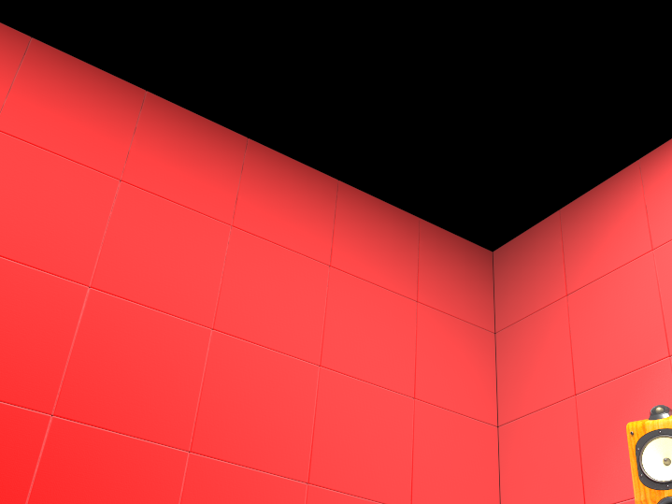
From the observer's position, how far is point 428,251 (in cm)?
420

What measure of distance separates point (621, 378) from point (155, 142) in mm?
2183

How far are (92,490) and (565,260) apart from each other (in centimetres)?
234

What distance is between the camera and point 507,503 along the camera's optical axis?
3.69 meters

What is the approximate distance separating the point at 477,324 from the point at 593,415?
874mm

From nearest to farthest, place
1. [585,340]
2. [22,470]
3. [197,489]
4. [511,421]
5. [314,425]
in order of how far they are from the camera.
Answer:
1. [22,470]
2. [197,489]
3. [314,425]
4. [585,340]
5. [511,421]

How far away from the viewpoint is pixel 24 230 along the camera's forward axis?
10.0ft

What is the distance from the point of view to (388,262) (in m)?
4.00

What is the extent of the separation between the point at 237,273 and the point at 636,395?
66.8 inches

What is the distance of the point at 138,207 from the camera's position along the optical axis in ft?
11.1

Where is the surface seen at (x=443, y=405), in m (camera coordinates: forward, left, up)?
(3.80, -0.49, -0.70)

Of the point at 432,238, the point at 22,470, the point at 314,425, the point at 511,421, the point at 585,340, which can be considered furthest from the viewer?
the point at 432,238

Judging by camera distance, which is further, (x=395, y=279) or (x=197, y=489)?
(x=395, y=279)

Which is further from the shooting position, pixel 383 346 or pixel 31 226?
pixel 383 346

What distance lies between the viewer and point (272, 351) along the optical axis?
11.2 feet

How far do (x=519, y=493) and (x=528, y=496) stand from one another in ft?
0.21

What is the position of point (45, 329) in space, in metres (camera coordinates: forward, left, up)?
(2.94, 1.01, -0.27)

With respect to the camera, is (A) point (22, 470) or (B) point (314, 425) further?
(B) point (314, 425)

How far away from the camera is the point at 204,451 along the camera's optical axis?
3.07 metres

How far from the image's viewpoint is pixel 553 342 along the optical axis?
3801mm

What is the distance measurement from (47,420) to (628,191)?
8.56 feet

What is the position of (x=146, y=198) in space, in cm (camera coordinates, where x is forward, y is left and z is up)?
(341, 77, 22)

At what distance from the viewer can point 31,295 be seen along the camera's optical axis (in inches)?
117
